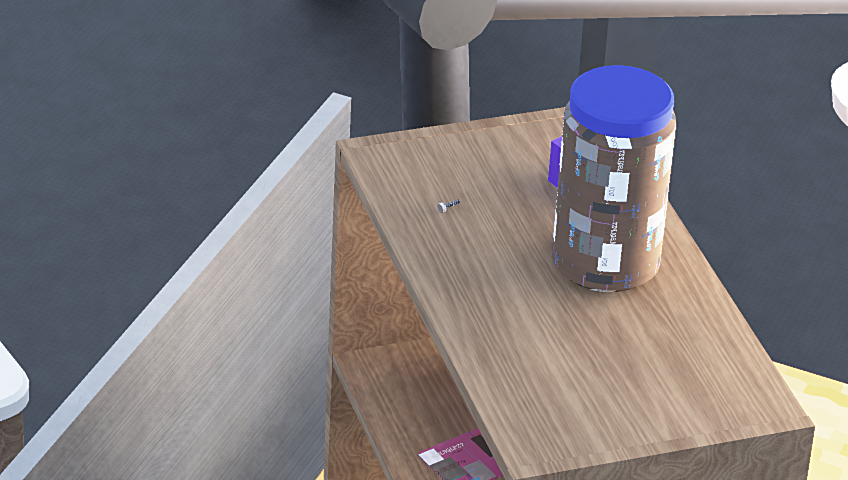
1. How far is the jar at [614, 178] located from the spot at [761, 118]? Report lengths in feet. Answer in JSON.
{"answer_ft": 8.8}
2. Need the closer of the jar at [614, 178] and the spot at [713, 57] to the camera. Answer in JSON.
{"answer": "jar at [614, 178]"}
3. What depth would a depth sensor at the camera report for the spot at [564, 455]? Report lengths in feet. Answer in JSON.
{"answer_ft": 6.9}
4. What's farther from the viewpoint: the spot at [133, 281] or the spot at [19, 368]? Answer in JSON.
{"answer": "spot at [133, 281]"}
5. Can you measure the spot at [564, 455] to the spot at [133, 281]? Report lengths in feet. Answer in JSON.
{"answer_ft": 7.9}
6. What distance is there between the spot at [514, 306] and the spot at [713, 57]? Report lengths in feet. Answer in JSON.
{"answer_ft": 9.2}
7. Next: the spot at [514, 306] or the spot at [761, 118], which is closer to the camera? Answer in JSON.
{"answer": "spot at [514, 306]"}
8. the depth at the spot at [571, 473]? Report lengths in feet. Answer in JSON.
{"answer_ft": 6.9}
